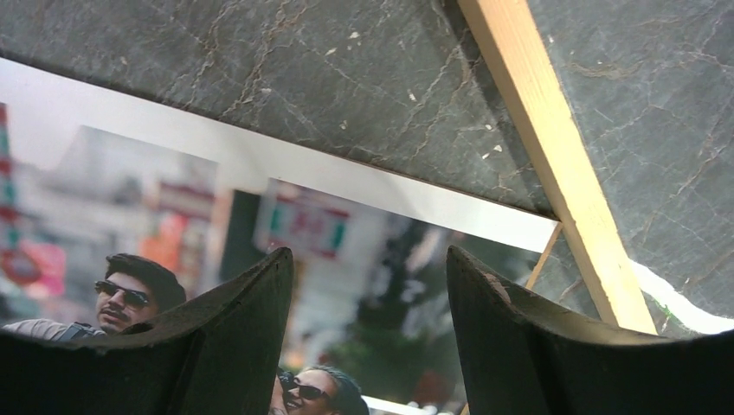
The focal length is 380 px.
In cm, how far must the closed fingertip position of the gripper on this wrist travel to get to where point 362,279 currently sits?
2.9

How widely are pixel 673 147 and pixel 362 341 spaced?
0.168 meters

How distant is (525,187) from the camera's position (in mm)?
167

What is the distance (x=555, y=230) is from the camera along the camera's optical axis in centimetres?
16.8

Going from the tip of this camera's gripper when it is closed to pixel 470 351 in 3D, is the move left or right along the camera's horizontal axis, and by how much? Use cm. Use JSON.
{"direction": "right", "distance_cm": 3.1}

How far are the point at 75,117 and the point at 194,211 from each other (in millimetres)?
57

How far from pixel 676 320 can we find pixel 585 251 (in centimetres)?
8.9

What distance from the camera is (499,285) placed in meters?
0.102

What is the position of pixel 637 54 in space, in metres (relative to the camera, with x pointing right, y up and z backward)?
(0.106, 0.062, -0.149)

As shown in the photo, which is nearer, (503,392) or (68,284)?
(503,392)

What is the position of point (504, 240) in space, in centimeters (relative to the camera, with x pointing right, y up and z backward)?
(5.9, -1.5, -16.9)

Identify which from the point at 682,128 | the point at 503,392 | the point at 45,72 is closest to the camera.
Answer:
the point at 503,392

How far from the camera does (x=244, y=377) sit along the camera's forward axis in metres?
0.092

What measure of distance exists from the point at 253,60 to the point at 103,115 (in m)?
0.063

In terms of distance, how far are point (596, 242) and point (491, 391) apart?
3.67 inches

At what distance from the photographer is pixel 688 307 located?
0.192m

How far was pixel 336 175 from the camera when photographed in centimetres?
15.8

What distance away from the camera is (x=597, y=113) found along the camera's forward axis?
0.157m

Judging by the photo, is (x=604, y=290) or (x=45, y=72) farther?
(x=604, y=290)

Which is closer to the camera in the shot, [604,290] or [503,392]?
[503,392]

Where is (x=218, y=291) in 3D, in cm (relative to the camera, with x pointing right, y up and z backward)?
(-4.1, -2.2, -9.8)

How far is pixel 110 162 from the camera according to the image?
15.3 centimetres

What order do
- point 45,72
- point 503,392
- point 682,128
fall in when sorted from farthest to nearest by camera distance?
point 682,128 > point 45,72 > point 503,392

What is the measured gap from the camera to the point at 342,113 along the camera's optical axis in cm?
15.3

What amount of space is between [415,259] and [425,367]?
6.3 cm

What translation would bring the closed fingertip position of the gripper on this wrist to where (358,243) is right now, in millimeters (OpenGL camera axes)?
(-4, 3, -19)

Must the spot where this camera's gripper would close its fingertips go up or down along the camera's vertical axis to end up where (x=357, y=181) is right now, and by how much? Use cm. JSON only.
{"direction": "up", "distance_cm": 3.0}
